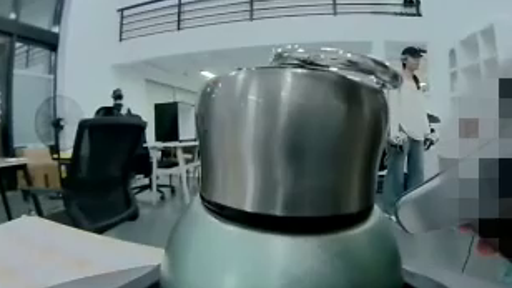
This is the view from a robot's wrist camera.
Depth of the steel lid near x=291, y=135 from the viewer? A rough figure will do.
8 centimeters.
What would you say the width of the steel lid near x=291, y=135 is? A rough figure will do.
7 centimeters.
